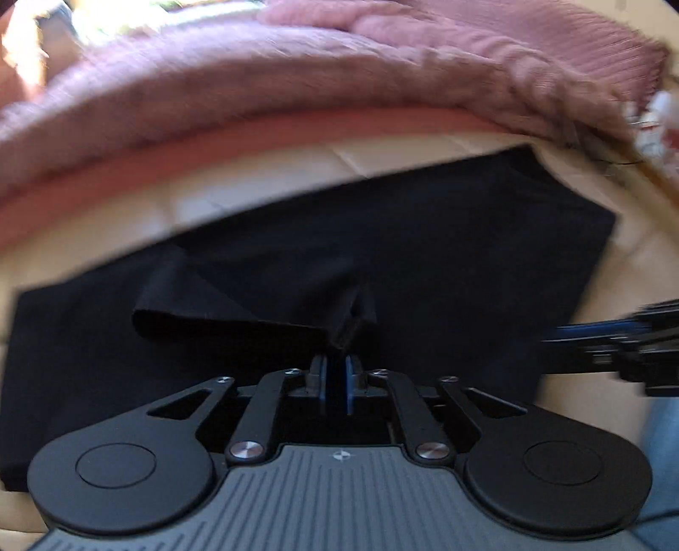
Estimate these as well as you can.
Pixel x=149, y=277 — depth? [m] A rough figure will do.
It's about 0.18 meters away.
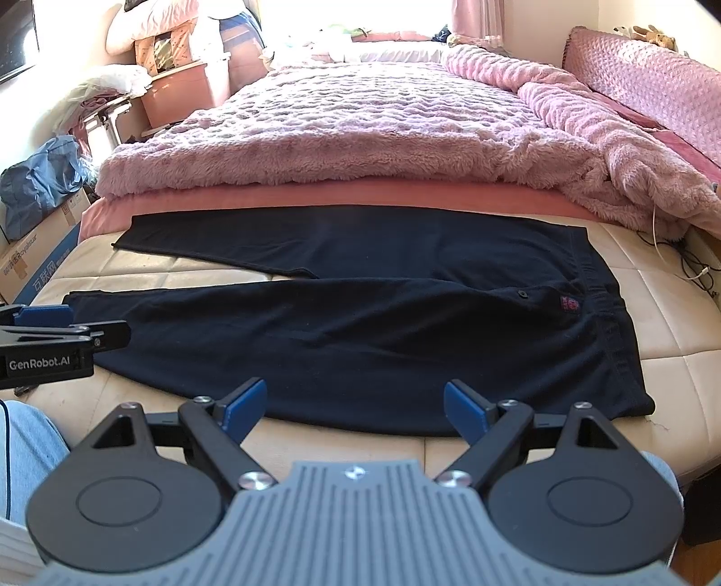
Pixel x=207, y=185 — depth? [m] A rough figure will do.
It's about 0.65 meters away.
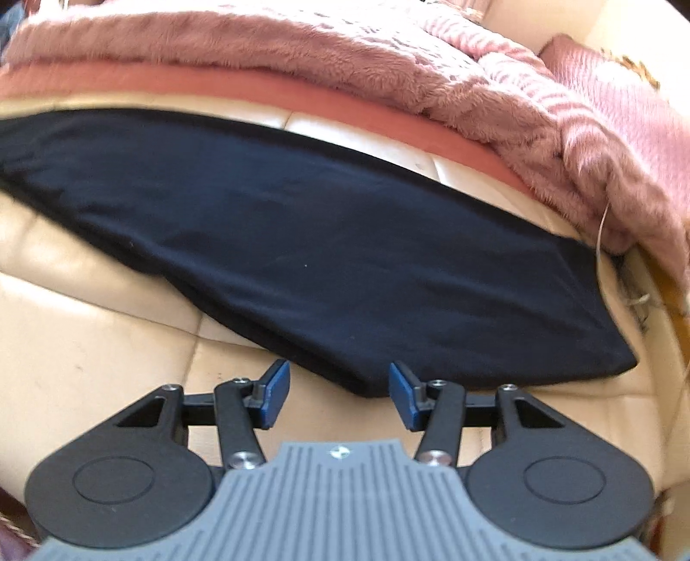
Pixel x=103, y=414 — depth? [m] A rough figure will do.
It's about 0.14 meters away.
